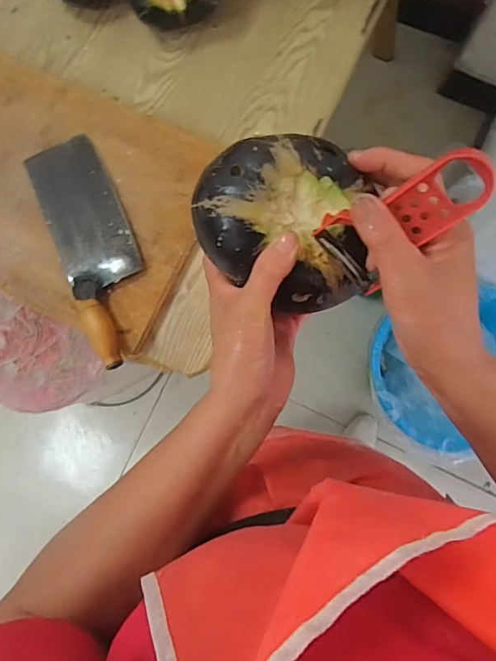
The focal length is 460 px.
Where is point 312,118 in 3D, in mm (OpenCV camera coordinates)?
(94, -309, 668)

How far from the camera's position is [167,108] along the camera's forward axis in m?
0.68

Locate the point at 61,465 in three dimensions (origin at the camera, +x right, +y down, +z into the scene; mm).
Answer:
(-544, 391, 1351)

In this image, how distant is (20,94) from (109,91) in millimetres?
135

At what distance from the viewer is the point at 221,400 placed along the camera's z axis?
306 millimetres

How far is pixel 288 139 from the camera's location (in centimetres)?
30.2

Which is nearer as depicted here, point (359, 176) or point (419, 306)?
point (419, 306)

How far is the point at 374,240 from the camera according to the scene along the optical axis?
26.4 cm

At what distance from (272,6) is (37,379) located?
797mm

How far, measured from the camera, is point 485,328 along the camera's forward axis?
101.2 centimetres

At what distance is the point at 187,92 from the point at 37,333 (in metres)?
0.58

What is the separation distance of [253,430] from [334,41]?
0.62 meters

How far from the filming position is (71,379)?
3.084ft

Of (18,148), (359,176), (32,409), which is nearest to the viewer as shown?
(359,176)

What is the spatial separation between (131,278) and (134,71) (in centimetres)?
32.6

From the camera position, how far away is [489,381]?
0.950 feet

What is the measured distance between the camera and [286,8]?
2.228ft

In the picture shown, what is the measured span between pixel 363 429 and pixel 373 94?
39.70 inches

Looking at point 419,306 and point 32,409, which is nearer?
point 419,306

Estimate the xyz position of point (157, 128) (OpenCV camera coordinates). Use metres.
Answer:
(-0.131, -0.292, 0.658)

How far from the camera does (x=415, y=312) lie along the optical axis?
27.2 centimetres

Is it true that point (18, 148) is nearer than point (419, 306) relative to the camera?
No

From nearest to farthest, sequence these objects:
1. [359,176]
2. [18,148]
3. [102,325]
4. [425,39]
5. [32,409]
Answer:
[359,176], [102,325], [18,148], [32,409], [425,39]
